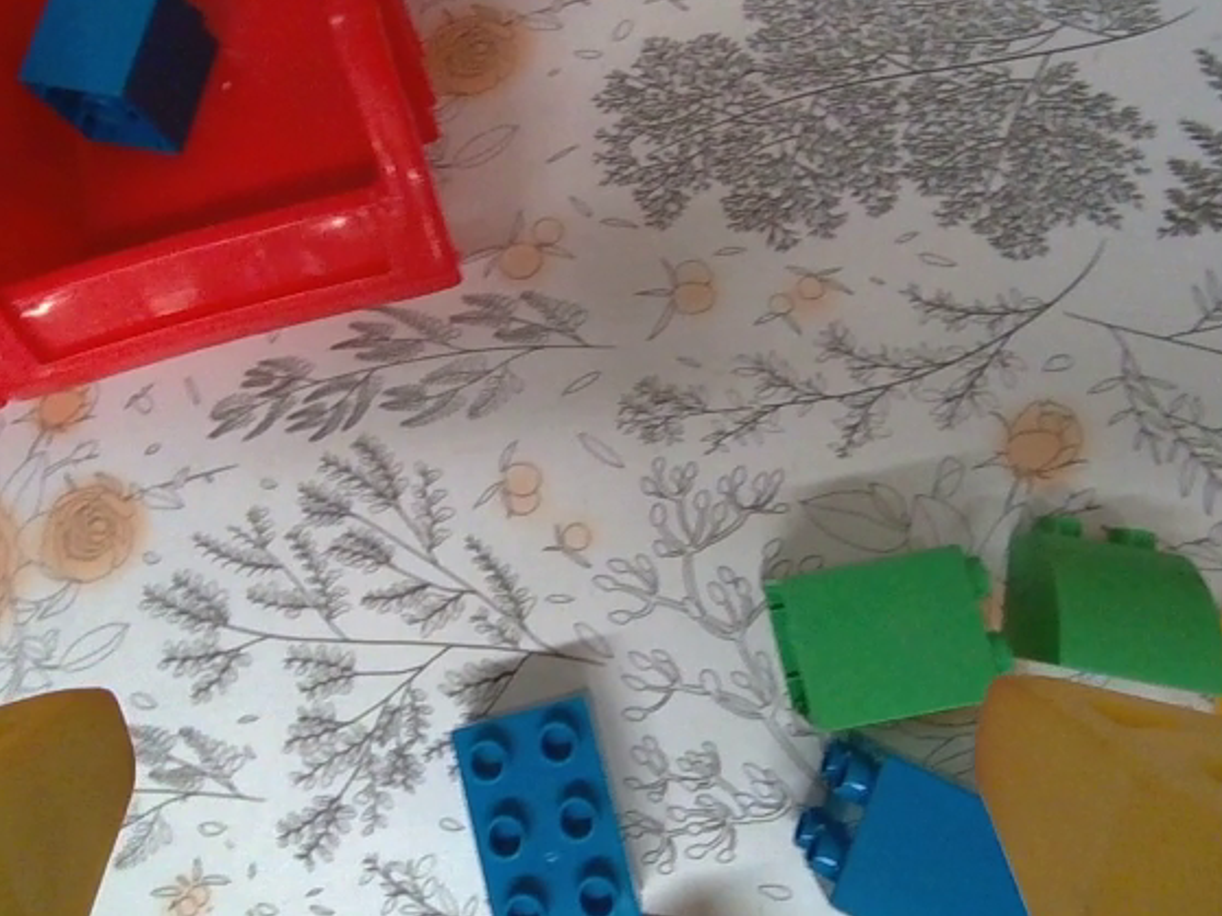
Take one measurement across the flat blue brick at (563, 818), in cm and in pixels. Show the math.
True span ≈ 3.1 cm
Edges: (475, 838), (616, 807)
Span in the image = √((616 − 475)² + (838 − 807)²) = 144 px
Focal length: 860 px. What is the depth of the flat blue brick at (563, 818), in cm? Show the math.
Depth = focal length × true span / span in the image = 860 × 3.1 / 144 = 18.5 cm
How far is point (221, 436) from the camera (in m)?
0.235
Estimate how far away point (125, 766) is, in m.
0.094
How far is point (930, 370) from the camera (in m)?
0.216
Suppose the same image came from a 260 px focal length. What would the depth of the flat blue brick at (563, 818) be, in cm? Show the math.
Depth = focal length × true span / span in the image = 260 × 3.1 / 144 = 5.6 cm
